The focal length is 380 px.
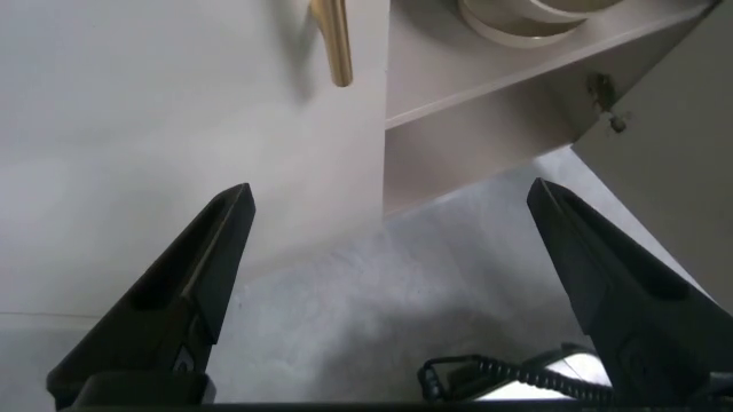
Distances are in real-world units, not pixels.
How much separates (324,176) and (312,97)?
12.3 cm

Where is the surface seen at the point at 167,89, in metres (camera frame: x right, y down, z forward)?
(-0.097, -0.059, 0.183)

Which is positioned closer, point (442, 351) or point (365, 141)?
point (365, 141)

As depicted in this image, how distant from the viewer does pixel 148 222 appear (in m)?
0.299

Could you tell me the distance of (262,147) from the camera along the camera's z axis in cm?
26.7

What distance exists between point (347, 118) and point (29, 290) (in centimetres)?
31.5

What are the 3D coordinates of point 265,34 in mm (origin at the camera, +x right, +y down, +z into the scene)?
(-47, -83, 177)

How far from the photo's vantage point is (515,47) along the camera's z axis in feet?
1.235

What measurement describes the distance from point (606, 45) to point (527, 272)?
433 millimetres

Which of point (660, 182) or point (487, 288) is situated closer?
point (660, 182)

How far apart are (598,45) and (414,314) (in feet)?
1.621

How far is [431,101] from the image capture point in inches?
14.13

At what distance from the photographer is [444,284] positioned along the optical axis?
703mm

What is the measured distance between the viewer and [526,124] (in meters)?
0.649

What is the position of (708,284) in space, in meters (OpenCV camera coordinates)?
(0.515, 0.112, 0.559)

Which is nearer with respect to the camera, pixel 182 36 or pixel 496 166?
pixel 182 36

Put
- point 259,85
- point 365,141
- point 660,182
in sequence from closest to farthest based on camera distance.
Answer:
point 259,85, point 365,141, point 660,182

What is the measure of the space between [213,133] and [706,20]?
0.503 metres

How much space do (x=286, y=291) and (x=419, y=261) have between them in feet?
0.840

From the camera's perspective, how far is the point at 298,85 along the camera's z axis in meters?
0.221

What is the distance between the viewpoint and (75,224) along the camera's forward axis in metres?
0.261

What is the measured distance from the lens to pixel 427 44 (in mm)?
378

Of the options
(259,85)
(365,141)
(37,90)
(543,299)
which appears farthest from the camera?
(543,299)
